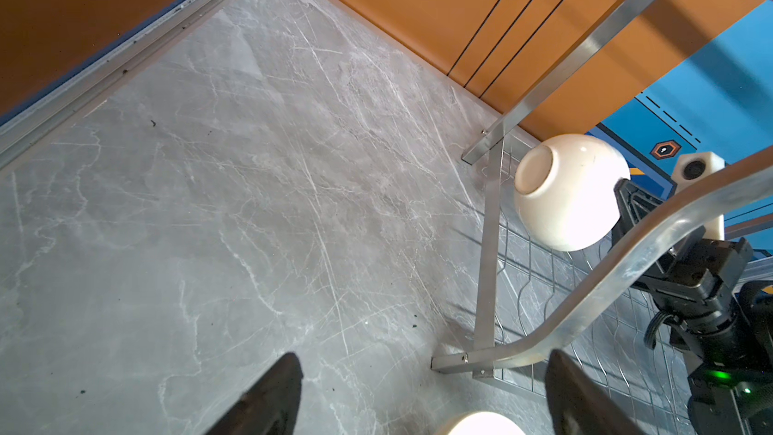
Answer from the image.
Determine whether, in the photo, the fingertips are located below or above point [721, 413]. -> The fingertips appear above point [721, 413] in the photo.
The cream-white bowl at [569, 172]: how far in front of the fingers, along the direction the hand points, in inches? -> Looks like 7.9 inches.
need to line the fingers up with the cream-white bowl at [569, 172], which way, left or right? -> Easy: right.
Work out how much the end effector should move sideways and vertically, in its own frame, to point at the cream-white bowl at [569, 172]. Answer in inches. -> It's 5.2 inches right and 1.0 inches down in the gripper's frame.
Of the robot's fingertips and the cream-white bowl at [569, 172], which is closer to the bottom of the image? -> The robot's fingertips are closer to the bottom edge than the cream-white bowl at [569, 172].
